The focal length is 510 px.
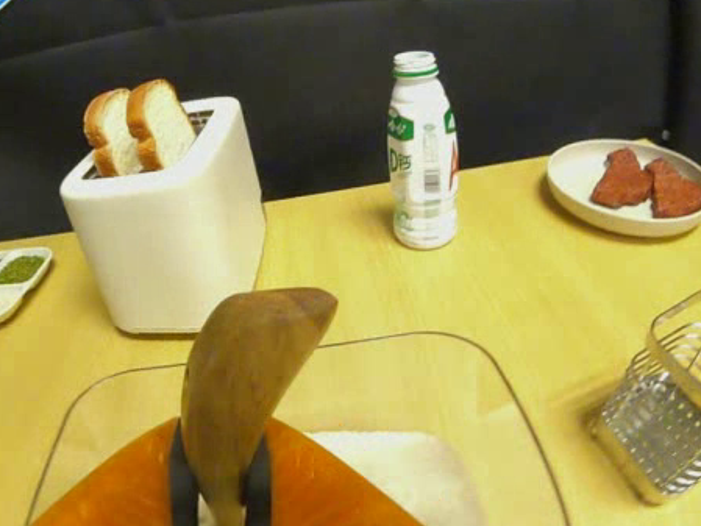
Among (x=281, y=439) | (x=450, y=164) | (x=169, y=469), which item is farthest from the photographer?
(x=450, y=164)

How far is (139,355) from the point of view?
382 mm

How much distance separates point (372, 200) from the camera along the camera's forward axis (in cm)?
60.1

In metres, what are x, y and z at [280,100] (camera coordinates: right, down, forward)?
(-0.086, -0.241, 0.622)

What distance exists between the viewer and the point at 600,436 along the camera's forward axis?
0.898 ft

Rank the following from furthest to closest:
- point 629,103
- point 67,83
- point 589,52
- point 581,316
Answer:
point 629,103 → point 589,52 → point 67,83 → point 581,316

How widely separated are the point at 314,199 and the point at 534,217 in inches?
10.65

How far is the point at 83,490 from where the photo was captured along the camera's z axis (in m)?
0.088

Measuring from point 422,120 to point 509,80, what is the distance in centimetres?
36.5

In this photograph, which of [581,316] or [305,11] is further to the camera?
[305,11]

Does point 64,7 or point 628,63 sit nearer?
point 64,7

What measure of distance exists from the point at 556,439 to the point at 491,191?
37.4cm

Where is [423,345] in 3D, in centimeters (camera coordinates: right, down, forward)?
(5.9, 7.2, 38.1)

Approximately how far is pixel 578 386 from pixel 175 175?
0.335m

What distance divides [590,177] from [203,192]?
46.3 centimetres

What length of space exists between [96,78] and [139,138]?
303mm

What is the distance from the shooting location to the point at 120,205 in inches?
12.78

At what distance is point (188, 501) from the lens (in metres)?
0.093

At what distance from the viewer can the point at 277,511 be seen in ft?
0.304

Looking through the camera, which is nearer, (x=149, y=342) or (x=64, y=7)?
(x=149, y=342)

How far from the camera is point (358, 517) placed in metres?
0.093

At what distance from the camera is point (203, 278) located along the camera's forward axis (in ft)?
1.231

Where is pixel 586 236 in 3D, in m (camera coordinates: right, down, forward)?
(0.246, -0.022, 0.476)
